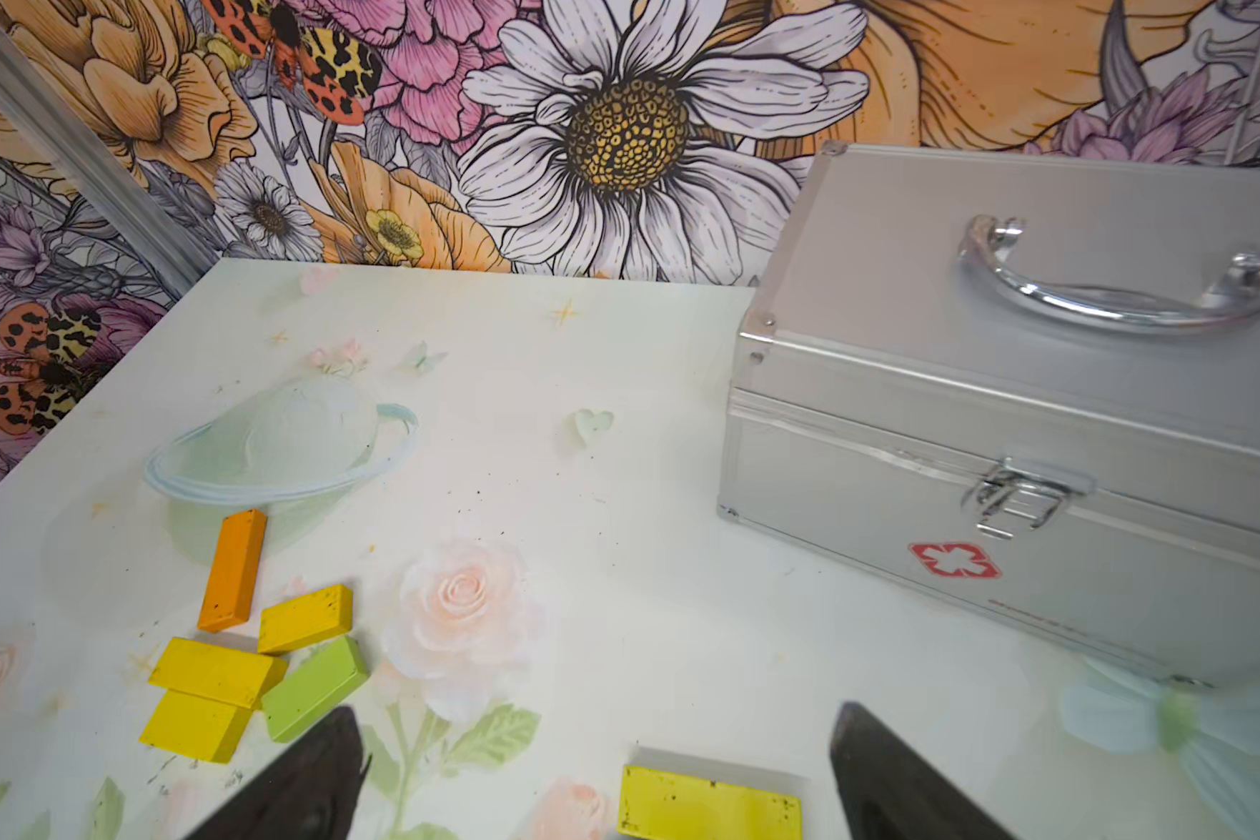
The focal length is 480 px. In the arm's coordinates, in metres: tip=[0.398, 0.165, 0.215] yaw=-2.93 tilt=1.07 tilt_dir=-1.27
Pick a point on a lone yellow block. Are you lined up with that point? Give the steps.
Lone yellow block: at (712, 809)
Spot straight below the gripper: (661, 769)
Gap right in the picture: about 0.024 m
Gap up in the picture: about -0.015 m
Picture right, in the arm's axes = (cos(yaw), sin(yaw)) = (cos(-2.93), sin(-2.93)) = (-0.978, -0.210)
Picture up, in the arm's axes = (-sin(yaw), cos(yaw)) = (0.210, -0.978)
Move = gap right * picture right + gap up * picture up = 0.024 * (-0.978, -0.210) + (-0.015) * (0.210, -0.978) = (-0.027, 0.010) m
New position = tip + move = (0.398, 0.165) + (-0.027, 0.010) = (0.371, 0.175) m
Length of the move = sqrt((-0.027)^2 + 0.010^2) = 0.029 m
Lined up (within 0.02 m)? 0.029 >= 0.02, so no
